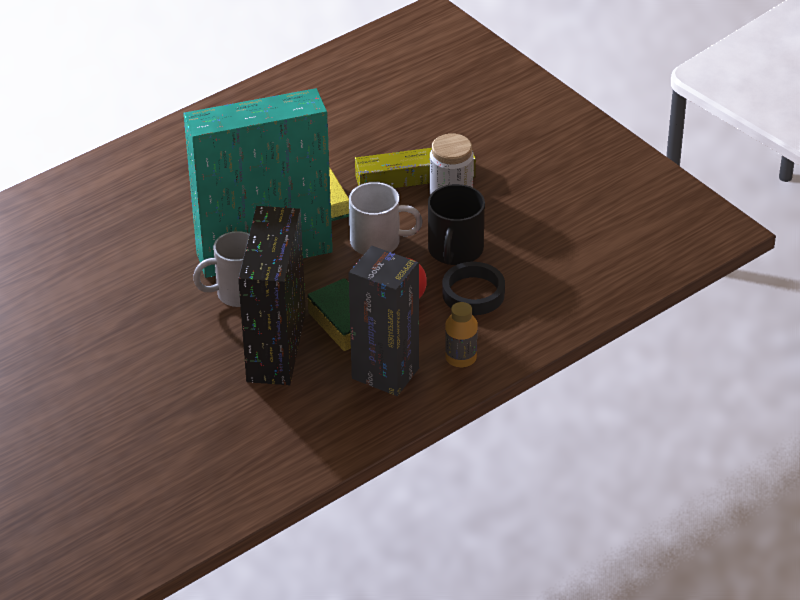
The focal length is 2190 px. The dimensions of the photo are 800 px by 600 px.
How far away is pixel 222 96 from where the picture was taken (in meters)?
3.716

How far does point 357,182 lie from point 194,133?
421mm

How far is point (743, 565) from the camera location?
381.8 cm

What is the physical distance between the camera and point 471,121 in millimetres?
3661

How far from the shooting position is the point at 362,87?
3.732m

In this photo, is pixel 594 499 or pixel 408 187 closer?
pixel 408 187

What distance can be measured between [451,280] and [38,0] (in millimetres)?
2077

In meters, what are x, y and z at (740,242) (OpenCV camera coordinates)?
(0.533, -0.090, 3.430)

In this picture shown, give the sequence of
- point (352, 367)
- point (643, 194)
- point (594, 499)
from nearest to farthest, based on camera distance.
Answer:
point (352, 367) → point (643, 194) → point (594, 499)

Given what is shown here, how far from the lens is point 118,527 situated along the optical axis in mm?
3004

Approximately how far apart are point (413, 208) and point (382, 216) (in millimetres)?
55

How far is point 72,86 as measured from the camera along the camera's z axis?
190.84 inches

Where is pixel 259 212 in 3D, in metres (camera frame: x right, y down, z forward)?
(-0.204, -0.127, 3.174)

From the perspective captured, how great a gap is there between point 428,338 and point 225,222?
0.355 m

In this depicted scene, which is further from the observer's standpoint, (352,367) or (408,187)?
(408,187)

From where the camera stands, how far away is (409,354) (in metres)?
3.172

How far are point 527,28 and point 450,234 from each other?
1.758 meters

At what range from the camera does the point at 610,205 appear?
349.8cm

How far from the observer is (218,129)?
10.504 ft

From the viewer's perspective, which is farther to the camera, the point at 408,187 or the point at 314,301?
the point at 408,187

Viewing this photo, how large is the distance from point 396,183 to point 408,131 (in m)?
0.149

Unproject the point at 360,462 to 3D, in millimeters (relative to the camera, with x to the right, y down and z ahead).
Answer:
(-56, 229, 3090)

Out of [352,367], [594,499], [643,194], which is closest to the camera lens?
[352,367]
